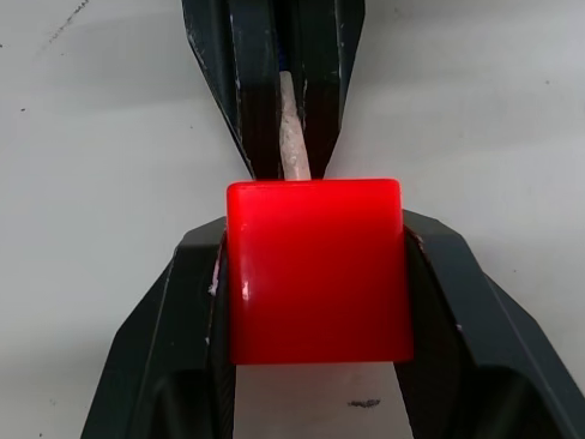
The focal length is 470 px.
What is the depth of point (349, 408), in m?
0.09
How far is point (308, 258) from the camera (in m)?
0.08
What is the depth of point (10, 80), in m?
0.12
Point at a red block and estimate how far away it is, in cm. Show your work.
Location: (317, 272)
Edges: (317, 181), (321, 361)
Apparent size = sqrt((321 - 317)**2 + (361 - 181)**2) = 180 px
Actual size ~ 2.9 cm
Distance = focal length * actual size / apparent size = 470 * 2.9 / 180 = 7.6 cm
